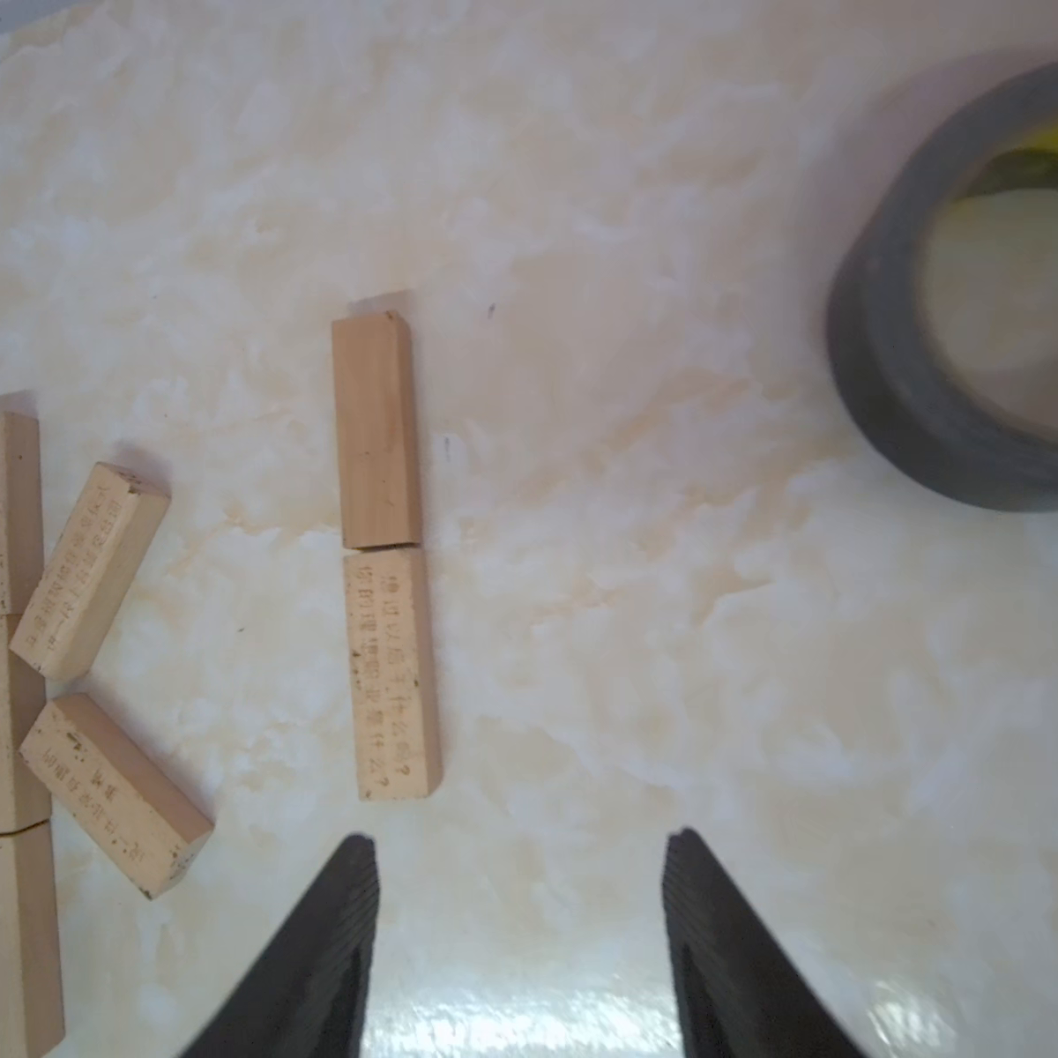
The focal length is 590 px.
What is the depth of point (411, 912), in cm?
20.2
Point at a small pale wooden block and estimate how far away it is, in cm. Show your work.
Location: (119, 795)
Edges: (40, 716), (187, 868)
Apparent size = √((187 − 40)² + (868 − 716)²) = 211 px
Physical size ≈ 7.7 cm
Depth = focal length × physical size / apparent size = 590 × 7.7 / 211 = 21.5 cm
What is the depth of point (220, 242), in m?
0.24
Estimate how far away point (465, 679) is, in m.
0.20
